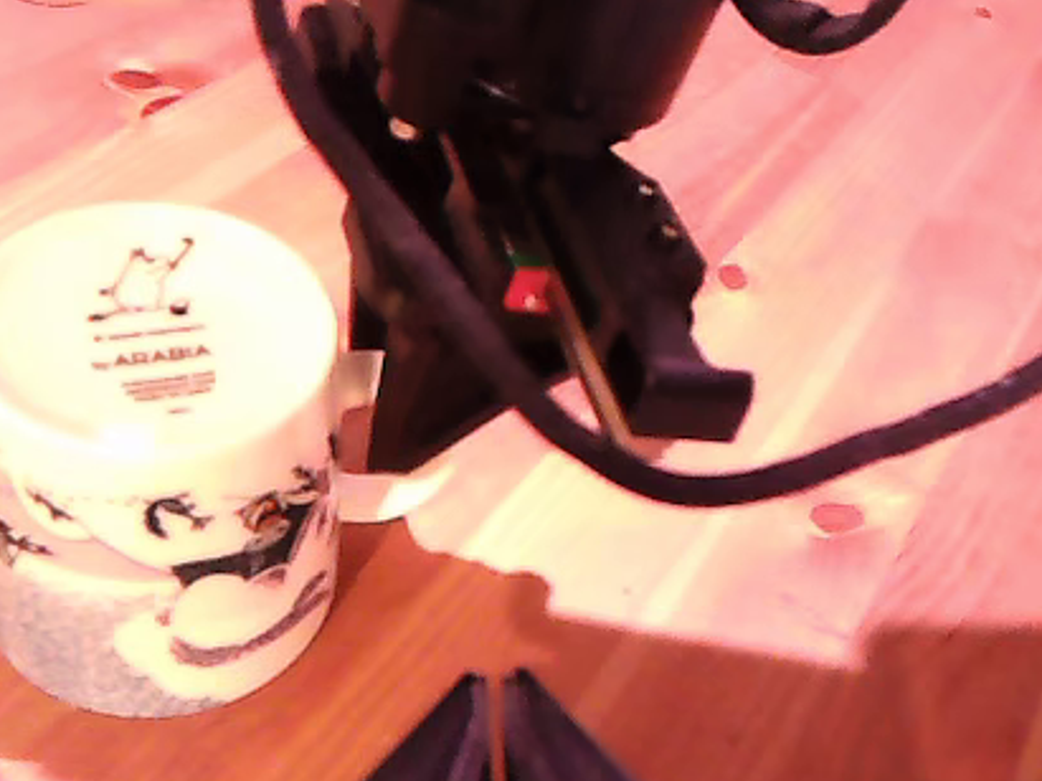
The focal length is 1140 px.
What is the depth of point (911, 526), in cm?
32.7
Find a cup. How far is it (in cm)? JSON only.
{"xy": [148, 472], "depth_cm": 19.8}
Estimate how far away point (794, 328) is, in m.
0.376
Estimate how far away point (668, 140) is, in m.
0.438
